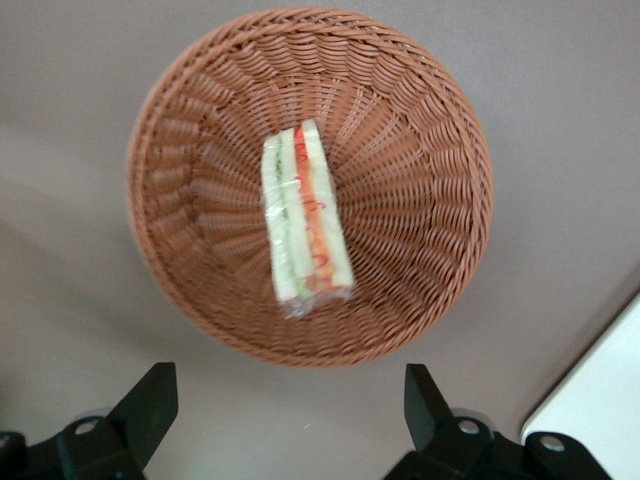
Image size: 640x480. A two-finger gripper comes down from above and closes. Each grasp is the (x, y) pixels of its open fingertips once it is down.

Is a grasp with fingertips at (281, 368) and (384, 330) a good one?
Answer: No

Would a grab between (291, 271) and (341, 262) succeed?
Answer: No

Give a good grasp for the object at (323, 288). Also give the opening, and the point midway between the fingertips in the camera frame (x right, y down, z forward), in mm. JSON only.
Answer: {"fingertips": [[258, 280], [378, 252]], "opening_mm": 87, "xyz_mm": [-4, 15, 271]}

